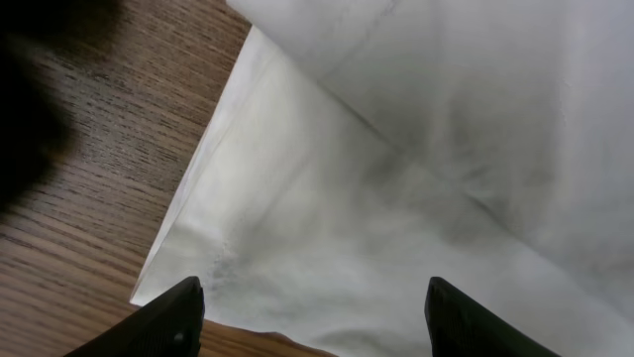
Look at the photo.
Need to know: does aligning with the white fabric near 383,186 require a leftward move of the jaws?
no
up or down, end-effector frame, gripper line to the white fabric near 383,186, how far
In the gripper frame, the vertical correction needed to align with the white fabric near 383,186 is 2.1 cm up.
Would a 1.7 cm advance of the TCP along its approach vector fall short of the white fabric near 383,186?
yes
